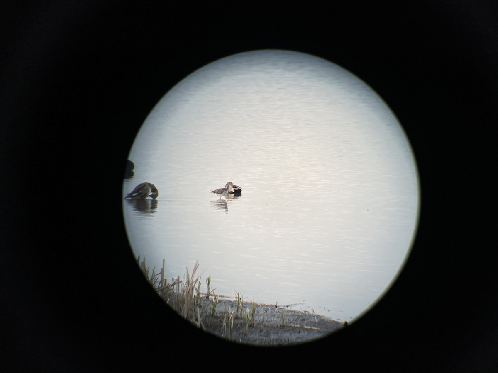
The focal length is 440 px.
Looking at this photo, what's the depth of pixel 28,259 in centimeters? Use a full sentence. The range from the camera to pixel 28,259 is 340cm.
Of the two, pixel 462,56 and the dark bird silhouette seen at 143,191, which one is farther back? Use a full sentence. For pixel 462,56 versus the dark bird silhouette seen at 143,191, the deeper object is the dark bird silhouette seen at 143,191.
Depth reading at pixel 495,31 in centimeters? Use a full sentence. Measured from the camera, pixel 495,31 is 316cm away.
Could you estimate how far pixel 462,51 is from the camera in centimeters? Use a full sentence. In this image, the depth of pixel 462,51 is roughly 348cm.
